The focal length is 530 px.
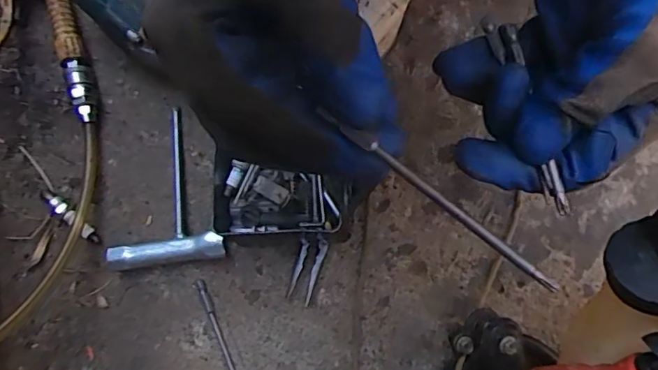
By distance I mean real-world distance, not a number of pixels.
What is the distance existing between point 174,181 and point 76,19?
0.586ft

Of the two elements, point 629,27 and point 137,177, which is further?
point 137,177

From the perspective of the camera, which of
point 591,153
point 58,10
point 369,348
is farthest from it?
point 58,10

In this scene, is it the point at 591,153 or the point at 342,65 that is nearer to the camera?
the point at 342,65

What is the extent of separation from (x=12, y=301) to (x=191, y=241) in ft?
0.460

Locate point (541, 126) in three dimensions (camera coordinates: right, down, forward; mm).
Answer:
(94, -26, 236)

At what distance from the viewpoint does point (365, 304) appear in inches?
16.85

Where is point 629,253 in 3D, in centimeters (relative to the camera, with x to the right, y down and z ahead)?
(15.0, 3.4, 26.7)

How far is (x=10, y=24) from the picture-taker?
0.467 meters

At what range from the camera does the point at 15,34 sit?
47.4 cm

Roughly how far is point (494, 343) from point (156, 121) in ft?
1.069

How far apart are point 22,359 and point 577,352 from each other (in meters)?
0.385

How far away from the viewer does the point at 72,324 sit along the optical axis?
0.418m

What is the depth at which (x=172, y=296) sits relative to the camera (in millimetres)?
426

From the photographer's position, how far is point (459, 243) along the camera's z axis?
1.474 feet

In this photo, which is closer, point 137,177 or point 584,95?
point 584,95

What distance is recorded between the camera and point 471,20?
50.6 cm

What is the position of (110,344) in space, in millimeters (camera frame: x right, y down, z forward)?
(-171, 124, 416)

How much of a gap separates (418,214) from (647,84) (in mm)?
253

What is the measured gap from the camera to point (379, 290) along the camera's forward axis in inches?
17.05

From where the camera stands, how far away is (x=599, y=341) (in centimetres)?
30.8

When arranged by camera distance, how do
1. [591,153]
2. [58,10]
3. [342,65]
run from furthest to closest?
1. [58,10]
2. [591,153]
3. [342,65]

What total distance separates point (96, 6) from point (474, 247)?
36.7cm
